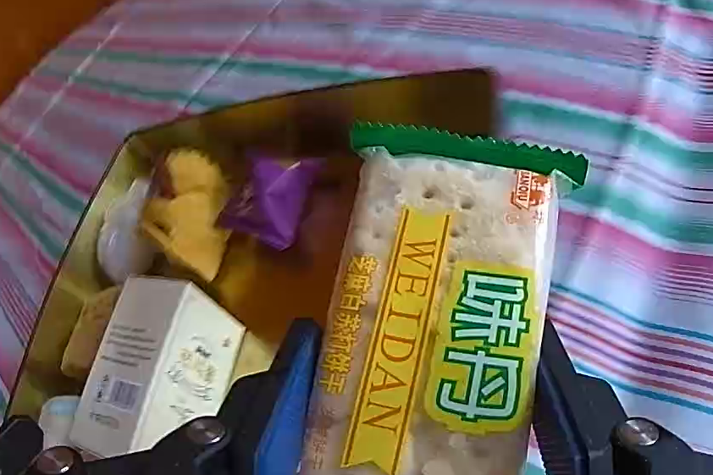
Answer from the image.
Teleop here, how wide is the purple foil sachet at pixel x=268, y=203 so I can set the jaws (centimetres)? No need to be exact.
Around 4 centimetres, I'd say.
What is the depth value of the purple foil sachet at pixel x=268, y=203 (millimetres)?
Depth: 282 millimetres.
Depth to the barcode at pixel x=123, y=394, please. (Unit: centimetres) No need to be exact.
20 centimetres or so.
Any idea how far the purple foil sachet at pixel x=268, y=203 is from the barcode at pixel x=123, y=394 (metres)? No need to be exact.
I'd say 0.13 metres.
